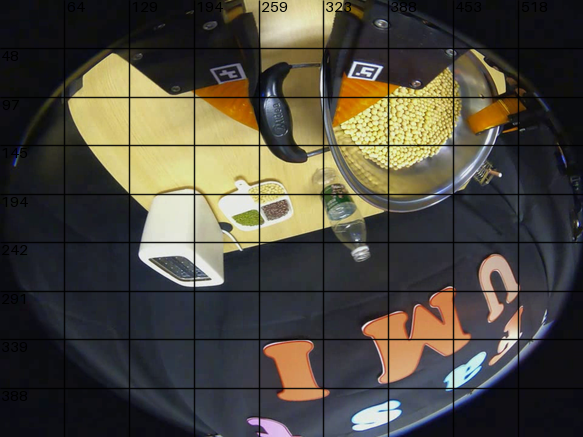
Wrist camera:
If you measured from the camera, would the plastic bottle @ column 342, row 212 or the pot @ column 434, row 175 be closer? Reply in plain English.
It's the pot.
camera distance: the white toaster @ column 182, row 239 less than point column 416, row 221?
Yes
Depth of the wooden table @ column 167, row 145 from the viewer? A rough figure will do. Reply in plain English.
Looks like 252mm.
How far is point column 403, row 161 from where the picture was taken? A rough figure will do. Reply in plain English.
Close to 206mm.
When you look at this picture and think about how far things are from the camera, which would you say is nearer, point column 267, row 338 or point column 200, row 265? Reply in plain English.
Point column 200, row 265 is the nearer one.
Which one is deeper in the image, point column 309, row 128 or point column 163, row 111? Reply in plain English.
It would be point column 309, row 128.
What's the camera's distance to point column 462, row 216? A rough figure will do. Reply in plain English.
I'd estimate 538mm.
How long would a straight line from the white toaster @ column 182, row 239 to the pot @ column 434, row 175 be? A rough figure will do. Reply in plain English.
Somewhere around 388mm.
